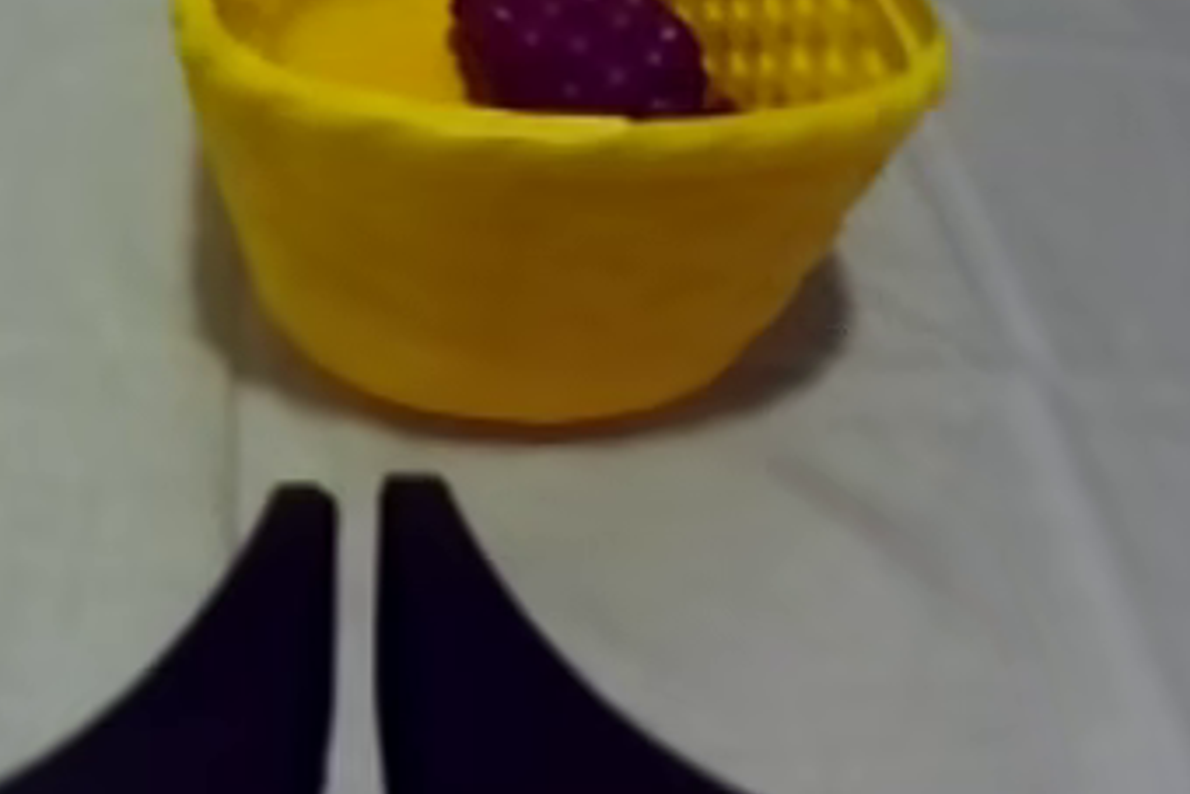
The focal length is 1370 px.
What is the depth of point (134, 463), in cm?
32.4
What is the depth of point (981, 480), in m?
0.33
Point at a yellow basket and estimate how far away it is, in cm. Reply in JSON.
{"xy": [544, 253], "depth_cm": 28.0}
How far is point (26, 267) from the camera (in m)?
0.37
